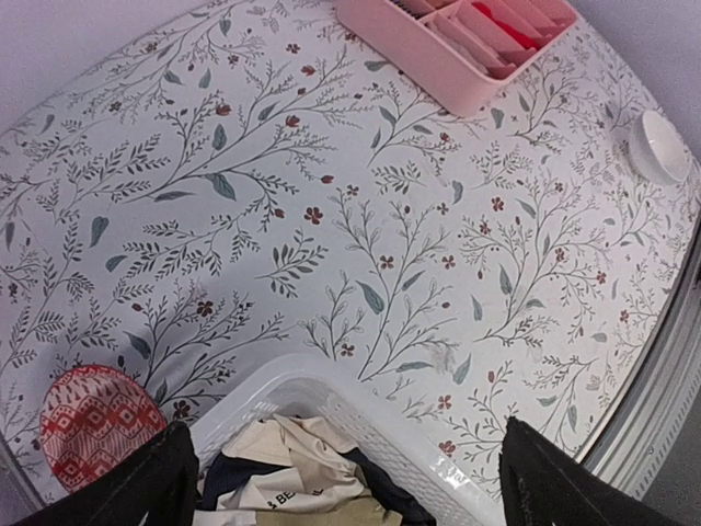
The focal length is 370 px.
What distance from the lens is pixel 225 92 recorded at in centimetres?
35.7

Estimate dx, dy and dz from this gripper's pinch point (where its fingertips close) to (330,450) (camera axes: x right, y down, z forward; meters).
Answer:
(-0.013, 0.090, 0.157)

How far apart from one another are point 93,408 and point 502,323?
0.386m

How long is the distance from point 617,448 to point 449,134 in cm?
43.3

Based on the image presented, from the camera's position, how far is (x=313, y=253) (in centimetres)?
33.0

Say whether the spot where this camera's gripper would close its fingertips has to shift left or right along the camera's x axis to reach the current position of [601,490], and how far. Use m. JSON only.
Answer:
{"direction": "right", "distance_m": 0.051}

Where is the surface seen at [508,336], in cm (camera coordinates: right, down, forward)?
(16.1, 7.9, 34.3)

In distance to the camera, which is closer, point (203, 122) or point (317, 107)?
point (203, 122)

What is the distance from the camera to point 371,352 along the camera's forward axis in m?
0.317

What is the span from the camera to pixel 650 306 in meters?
0.390

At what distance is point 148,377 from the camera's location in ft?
0.914

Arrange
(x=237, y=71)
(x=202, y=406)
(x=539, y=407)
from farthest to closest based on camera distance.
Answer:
(x=237, y=71) > (x=539, y=407) > (x=202, y=406)

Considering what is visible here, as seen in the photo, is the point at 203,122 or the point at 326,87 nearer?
the point at 203,122

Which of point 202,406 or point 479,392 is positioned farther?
point 479,392

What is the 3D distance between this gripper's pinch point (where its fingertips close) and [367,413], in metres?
0.120

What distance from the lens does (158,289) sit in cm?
29.8

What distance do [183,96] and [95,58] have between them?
0.146 metres

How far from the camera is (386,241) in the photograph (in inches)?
13.59

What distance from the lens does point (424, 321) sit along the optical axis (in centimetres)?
33.2

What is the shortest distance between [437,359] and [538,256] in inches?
6.44

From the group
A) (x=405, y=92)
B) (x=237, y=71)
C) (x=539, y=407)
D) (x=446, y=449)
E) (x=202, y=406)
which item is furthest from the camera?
(x=405, y=92)

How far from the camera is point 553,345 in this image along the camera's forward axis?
1.146 ft

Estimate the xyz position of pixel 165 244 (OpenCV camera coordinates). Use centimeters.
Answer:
(-16.3, -1.2, 30.9)

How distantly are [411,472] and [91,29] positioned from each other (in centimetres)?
52.7

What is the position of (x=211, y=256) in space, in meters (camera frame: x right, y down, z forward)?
(-0.119, -0.001, 0.314)

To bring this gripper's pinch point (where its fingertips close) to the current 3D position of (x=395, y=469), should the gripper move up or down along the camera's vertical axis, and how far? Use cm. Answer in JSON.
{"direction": "down", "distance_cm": 10.0}

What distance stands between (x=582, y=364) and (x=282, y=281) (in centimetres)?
33.6
